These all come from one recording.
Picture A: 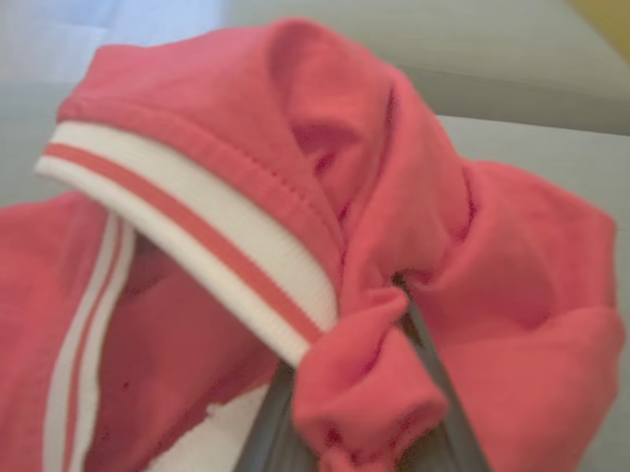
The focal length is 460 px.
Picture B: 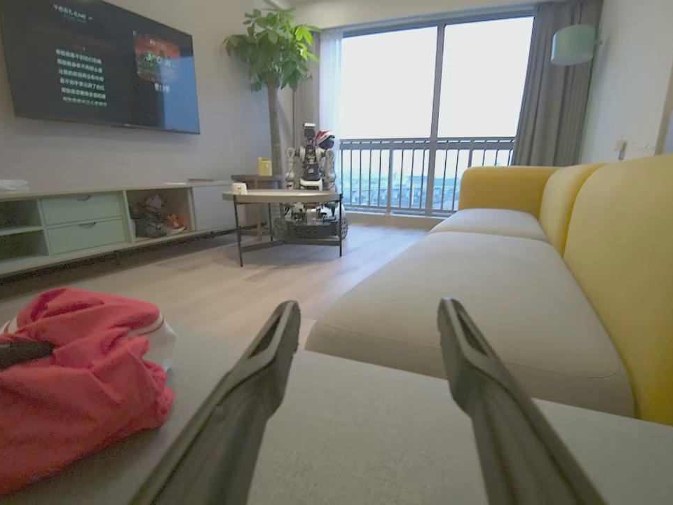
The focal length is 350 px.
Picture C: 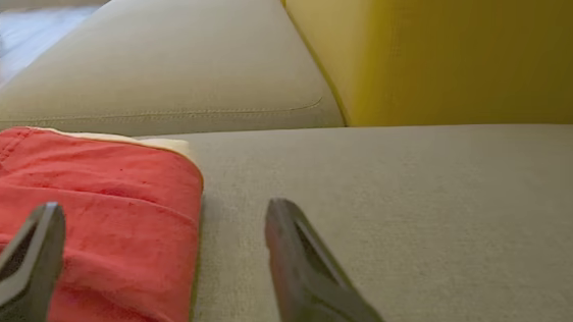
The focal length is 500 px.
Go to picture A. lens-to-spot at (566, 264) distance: 12.0 cm
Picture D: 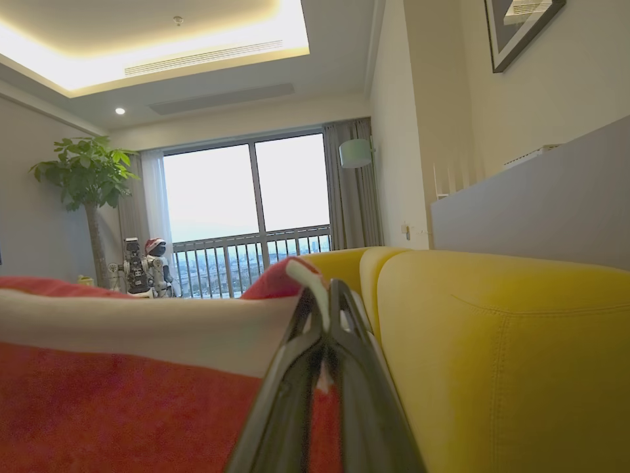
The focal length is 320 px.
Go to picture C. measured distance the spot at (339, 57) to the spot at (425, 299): 56.8 cm
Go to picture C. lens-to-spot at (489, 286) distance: 31.7 cm
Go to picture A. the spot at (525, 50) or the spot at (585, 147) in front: the spot at (585, 147)
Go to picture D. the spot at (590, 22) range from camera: 88.0 cm
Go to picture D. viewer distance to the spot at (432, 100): 167.4 cm
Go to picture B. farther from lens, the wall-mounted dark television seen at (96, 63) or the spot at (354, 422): the wall-mounted dark television seen at (96, 63)
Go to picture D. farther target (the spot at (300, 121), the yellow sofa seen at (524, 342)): the spot at (300, 121)
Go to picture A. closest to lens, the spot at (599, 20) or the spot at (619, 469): the spot at (619, 469)
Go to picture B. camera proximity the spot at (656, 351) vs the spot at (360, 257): the spot at (656, 351)
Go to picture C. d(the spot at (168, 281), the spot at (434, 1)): 50.3 cm
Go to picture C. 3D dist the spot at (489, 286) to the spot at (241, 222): 15.0 cm
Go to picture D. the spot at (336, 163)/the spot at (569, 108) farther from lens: the spot at (336, 163)
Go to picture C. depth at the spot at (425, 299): 30.2 cm
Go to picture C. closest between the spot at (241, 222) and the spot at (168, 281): the spot at (168, 281)
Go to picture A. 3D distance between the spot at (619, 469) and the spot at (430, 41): 46.8 cm
